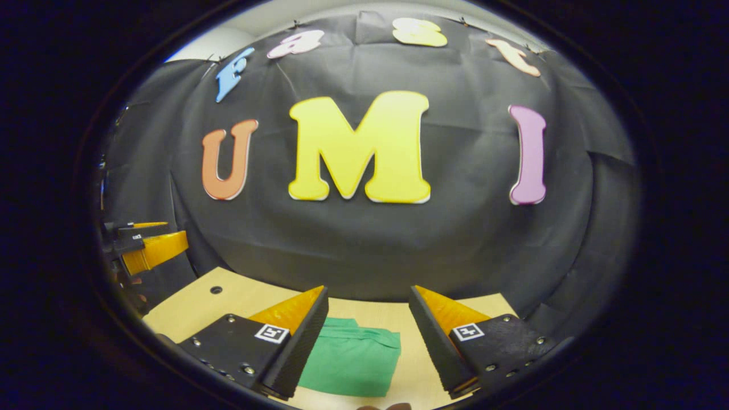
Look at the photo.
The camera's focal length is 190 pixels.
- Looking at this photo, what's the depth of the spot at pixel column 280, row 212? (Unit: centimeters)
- 45.9 cm
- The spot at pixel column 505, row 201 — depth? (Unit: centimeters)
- 35.8 cm
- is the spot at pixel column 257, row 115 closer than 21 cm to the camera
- No
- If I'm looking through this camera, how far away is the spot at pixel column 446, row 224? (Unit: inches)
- 15.7 in
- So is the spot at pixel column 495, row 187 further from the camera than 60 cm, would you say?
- No
